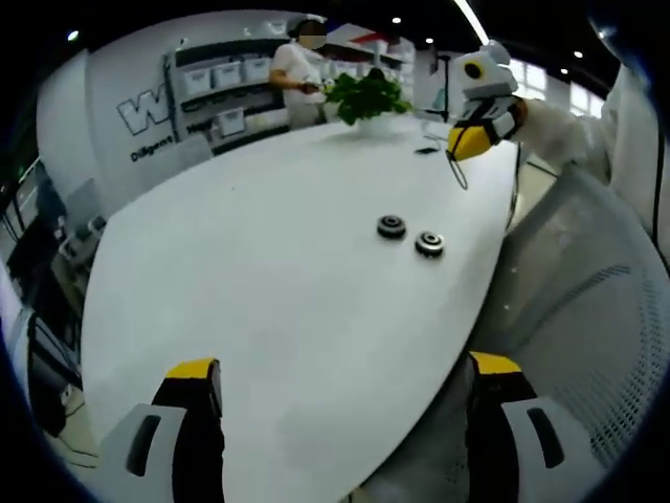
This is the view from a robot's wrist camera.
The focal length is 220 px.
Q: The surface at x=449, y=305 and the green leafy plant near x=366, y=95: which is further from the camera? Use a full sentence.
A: Of the surface at x=449, y=305 and the green leafy plant near x=366, y=95, the one with the larger depth is the green leafy plant near x=366, y=95.
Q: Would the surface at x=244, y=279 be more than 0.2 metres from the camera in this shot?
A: yes
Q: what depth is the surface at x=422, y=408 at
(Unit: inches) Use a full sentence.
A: The distance from the camera to the surface at x=422, y=408 is 5.9 inches.
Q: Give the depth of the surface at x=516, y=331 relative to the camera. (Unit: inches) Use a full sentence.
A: The z-distance from the camera to the surface at x=516, y=331 is 7.2 inches.
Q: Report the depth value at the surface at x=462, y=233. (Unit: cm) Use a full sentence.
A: The camera sees the surface at x=462, y=233 at a depth of 32.7 centimetres.
